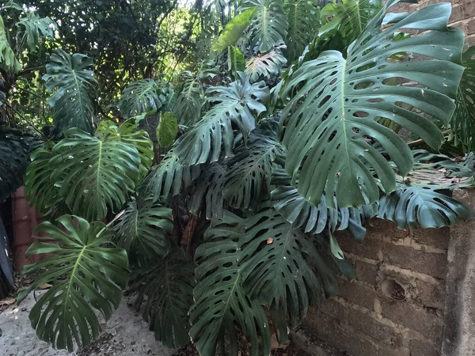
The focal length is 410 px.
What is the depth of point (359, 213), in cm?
156.0
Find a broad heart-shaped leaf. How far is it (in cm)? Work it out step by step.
Position in the image: (75, 280)
Edge pixels: (67, 348), (81, 218)
Apparent span = sqrt((81 - 67)^2 + (348 - 218)^2) = 131 px
Physical span ≈ 53.2 cm
Distance from the camera = focal length * physical span / apparent span = 410 * 53.2 / 131 = 166.5 cm
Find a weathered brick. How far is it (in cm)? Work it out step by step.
Position in the image: (416, 259)
Edge pixels: (382, 250), (446, 267)
Apparent span = sqrt((446 - 382)^2 + (267 - 250)^2) = 66 px
Physical span ≈ 25.4 cm
Distance from the camera = focal length * physical span / apparent span = 410 * 25.4 / 66 = 157.8 cm
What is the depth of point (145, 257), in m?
1.79
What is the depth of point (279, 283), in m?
1.52
